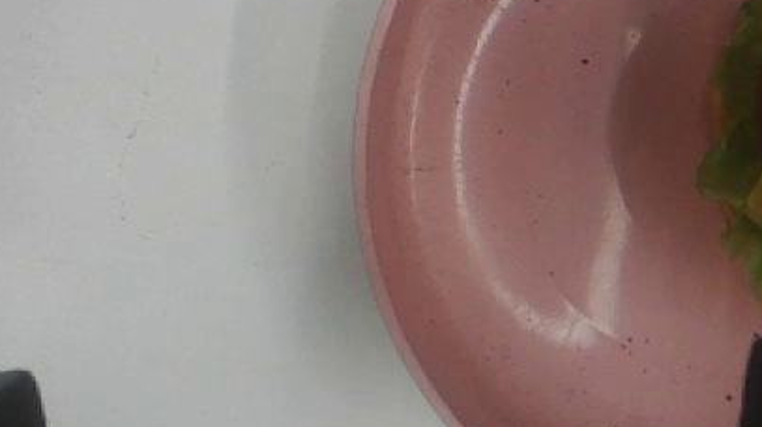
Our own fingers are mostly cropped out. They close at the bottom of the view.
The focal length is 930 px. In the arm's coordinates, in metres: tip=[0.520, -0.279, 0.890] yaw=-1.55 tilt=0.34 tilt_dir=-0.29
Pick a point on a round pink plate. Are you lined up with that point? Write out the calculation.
Round pink plate: at (527, 191)
Where the gripper would land: (313, 277)
Error right in the picture ≈ 0.051 m
Error up in the picture ≈ 0.024 m
Picture right, in the arm's axes = (cos(yaw), sin(yaw)) = (cos(-1.55), sin(-1.55)) = (0.021, -1.000)
Picture up, in the arm's axes = (-sin(yaw), cos(yaw)) = (1.000, 0.021)
Move = error right · picture right + error up · picture up = 0.051 · (0.021, -1.000) + 0.024 · (1.000, 0.021) = (0.025, -0.050) m
New position = tip + move = (0.520, -0.279) + (0.025, -0.050) = (0.545, -0.329) m
Distance to move = √(0.025² + (-0.050)²) = 0.056 m
Lined up (within 0.02 m)? 0.056 ≥ 0.02, so no
